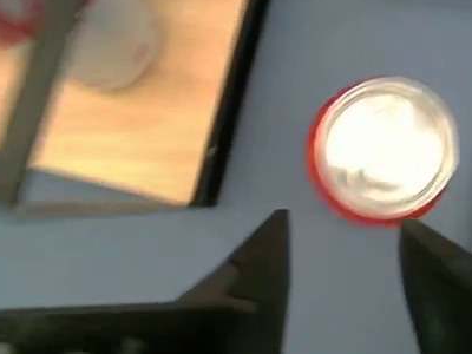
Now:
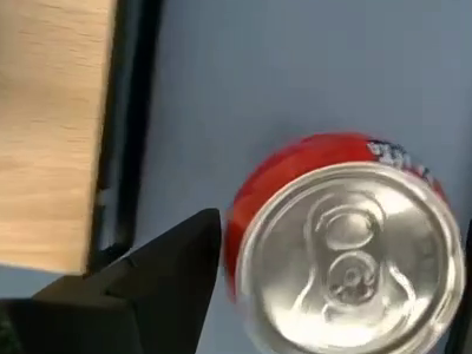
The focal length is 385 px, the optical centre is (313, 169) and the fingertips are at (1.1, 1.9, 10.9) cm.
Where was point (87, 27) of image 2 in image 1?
[218, 39]
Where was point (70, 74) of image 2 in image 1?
[203, 67]
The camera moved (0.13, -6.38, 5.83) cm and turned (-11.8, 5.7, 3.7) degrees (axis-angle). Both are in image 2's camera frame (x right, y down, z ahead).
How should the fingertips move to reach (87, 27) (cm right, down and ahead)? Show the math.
Match in image 1: (218, 39)
Lens distortion: small
Without the rotation = (218, 39) rotated by (11.8, -5.7, -3.7) degrees = (152, -55)
Shift in y = -55 - 27 = -82 px
Pixels from centre = -55 - 169 = -224 px
Depth = (focal length * move down - pixels from centre * move ahead) / shift = (385 * (-6.38) - (-224) * 5.83) / (-82) = (-2456.3 - (-1305.92)) / (-82) = -1150.38 / (-82) = 14.0 cm
Right of the camera = (x - centre x) * depth / focal length = (87 - 313) * 14.0 / 385 = -8.2 cm
Down from the camera = (y - centre y) * depth / focal length = (27 - 169) * 14.0 / 385 = -5.2 cm
From the fingertips = (right, down, depth) - fingertips = (-8.2, -5.2, 14.0) - (1.1, 1.9, 10.9) = (-9.3, -7.1, 3.1) cm
Between the fingers? no
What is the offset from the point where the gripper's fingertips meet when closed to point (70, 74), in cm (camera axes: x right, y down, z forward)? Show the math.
Match in image 1: (203, 67)
Lens distortion: small
Without the rotation = (203, 67) rotated by (11.8, -5.7, -3.7) degrees = (139, -20)
Shift in y = -20 - 74 = -94 px
Pixels from centre = -20 - 169 = -189 px
Depth = (focal length * move down - pixels from centre * move ahead) / shift = (385 * (-6.38) - (-189) * 5.83) / (-94) = (-2456.3 - (-1101.87)) / (-94) = -1354.43 / (-94) = 14.4 cm
Right of the camera = (x - centre x) * depth / focal length = (70 - 313) * 14.4 / 385 = -9.1 cm
Down from the camera = (y - centre y) * depth / focal length = (74 - 169) * 14.4 / 385 = -3.6 cm
From the fingertips = (right, down, depth) - fingertips = (-9.1, -3.6, 14.4) - (1.1, 1.9, 10.9) = (-10.2, -5.5, 3.5) cm
Between the fingers? no
